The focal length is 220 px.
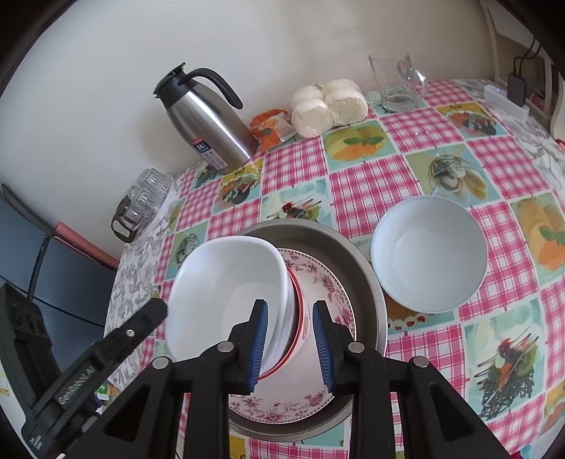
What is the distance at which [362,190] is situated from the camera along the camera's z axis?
28.2 cm

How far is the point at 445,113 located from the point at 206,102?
1.536 feet

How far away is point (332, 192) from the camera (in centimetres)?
30.7

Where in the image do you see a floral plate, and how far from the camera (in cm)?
[328,282], 19.7 cm

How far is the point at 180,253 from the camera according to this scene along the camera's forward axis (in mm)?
422

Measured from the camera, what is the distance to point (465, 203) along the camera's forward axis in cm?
19.9

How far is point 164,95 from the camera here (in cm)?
30.3

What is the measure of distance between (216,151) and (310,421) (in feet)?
1.58

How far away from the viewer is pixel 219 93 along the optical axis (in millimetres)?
424

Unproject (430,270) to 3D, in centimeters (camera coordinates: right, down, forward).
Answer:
(14.0, 2.1, 17.8)

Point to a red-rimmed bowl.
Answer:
[298,332]

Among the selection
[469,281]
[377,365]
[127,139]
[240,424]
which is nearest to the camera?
[377,365]

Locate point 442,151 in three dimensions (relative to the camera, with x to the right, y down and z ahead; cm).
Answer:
(23.5, -14.7, 24.1)

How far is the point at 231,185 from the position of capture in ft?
1.44

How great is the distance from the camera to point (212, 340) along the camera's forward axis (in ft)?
0.56

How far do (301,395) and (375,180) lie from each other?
28.2 cm

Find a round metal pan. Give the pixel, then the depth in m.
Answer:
(367, 282), 0.171 m

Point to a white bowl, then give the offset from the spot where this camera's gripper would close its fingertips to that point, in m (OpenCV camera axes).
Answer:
[226,282], offset (-0.056, -0.006, 0.062)

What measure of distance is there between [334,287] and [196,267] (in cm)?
12.4

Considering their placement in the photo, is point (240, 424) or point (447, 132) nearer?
point (240, 424)

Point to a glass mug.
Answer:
(396, 81)

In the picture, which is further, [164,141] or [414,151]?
[164,141]

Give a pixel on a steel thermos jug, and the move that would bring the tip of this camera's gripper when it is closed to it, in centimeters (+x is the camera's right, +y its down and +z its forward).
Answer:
[208,127], offset (-15.9, -28.4, 24.3)
